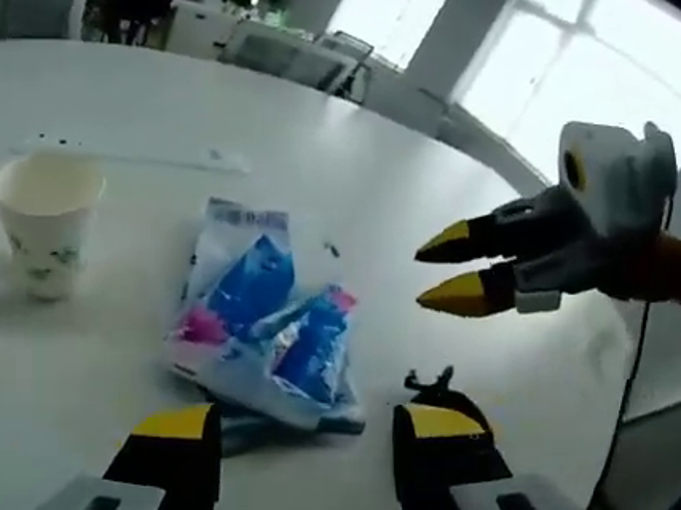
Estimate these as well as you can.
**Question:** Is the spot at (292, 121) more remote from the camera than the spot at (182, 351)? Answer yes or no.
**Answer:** yes

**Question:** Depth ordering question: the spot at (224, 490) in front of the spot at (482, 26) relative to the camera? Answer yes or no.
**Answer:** yes

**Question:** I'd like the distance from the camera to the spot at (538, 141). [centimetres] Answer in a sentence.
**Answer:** In this image, the depth of the spot at (538, 141) is roughly 210.5 cm.

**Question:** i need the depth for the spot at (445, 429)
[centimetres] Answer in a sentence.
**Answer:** From the lens, the spot at (445, 429) is about 8.4 cm away.

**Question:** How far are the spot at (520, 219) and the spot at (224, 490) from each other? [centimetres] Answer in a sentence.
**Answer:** The actual distance between the spot at (520, 219) and the spot at (224, 490) is close to 26.8 cm.

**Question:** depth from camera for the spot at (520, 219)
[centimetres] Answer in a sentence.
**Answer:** The distance between the lens and the spot at (520, 219) is 22.7 cm.

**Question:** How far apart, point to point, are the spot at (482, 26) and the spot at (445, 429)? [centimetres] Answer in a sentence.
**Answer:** Measured in 3D, the distance from the spot at (482, 26) to the spot at (445, 429) is 310.6 cm.

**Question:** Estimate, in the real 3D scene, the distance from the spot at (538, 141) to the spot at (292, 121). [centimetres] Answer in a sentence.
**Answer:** Between the spot at (538, 141) and the spot at (292, 121), the distance is 228.8 cm.

